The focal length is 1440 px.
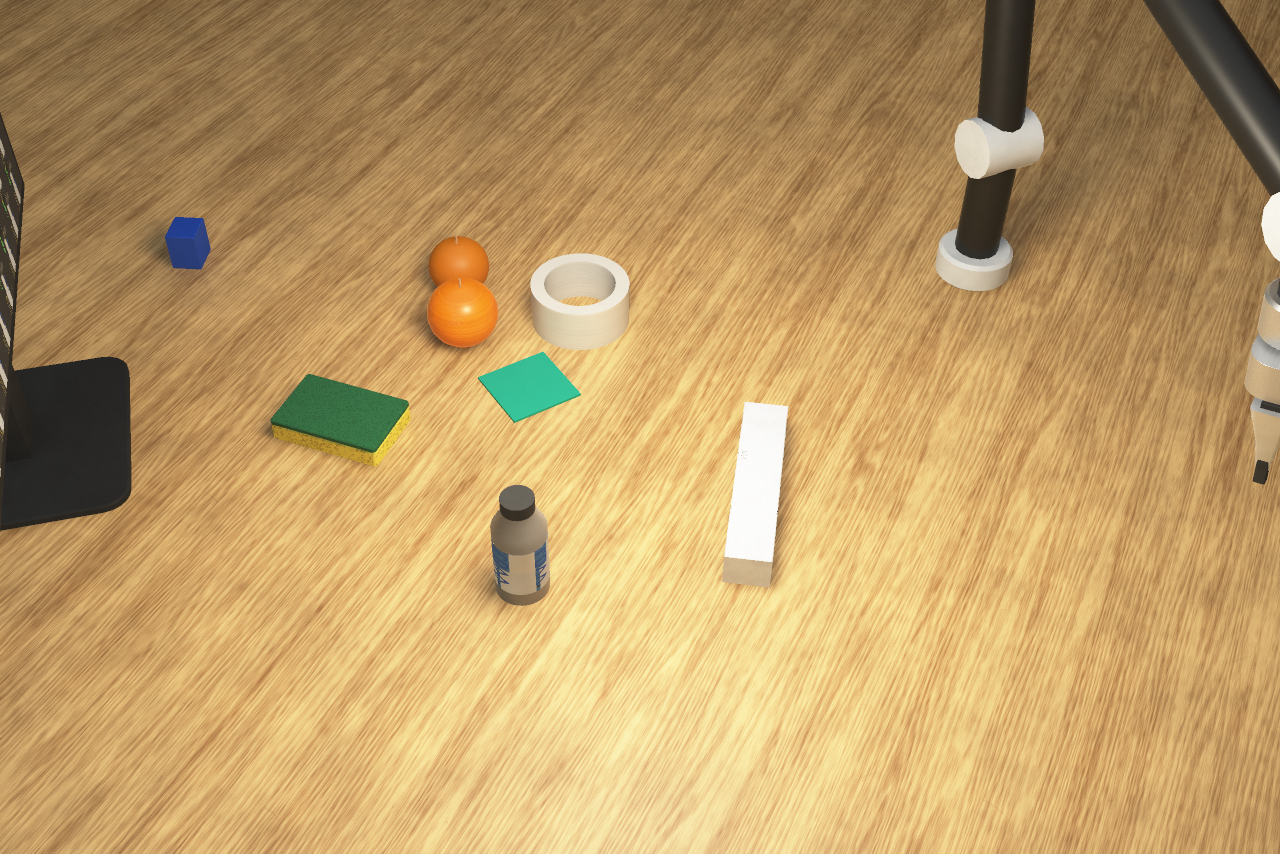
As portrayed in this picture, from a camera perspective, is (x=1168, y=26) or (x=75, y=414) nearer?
(x=1168, y=26)

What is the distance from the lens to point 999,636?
4.112ft

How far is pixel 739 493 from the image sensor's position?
132.4 centimetres

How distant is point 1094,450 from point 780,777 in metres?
0.503

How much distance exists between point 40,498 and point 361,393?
0.312 m

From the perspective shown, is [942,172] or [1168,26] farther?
[942,172]

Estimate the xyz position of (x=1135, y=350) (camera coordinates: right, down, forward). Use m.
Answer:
(0.526, -0.081, 1.532)

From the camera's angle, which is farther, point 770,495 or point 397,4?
point 397,4

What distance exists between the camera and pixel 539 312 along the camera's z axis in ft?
4.963

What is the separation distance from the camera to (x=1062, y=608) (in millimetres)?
1277

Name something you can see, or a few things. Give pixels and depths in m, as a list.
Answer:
- tile (529, 386): 1.475 m

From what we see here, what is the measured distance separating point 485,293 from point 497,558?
35.7cm

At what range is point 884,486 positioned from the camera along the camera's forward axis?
4.536 feet

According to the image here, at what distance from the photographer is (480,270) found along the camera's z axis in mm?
1555

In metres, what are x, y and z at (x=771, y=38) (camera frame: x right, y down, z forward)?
(0.183, -0.540, 2.004)

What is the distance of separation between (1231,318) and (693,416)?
0.613 meters

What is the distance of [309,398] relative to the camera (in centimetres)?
142.5

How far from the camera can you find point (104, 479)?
1.363 metres
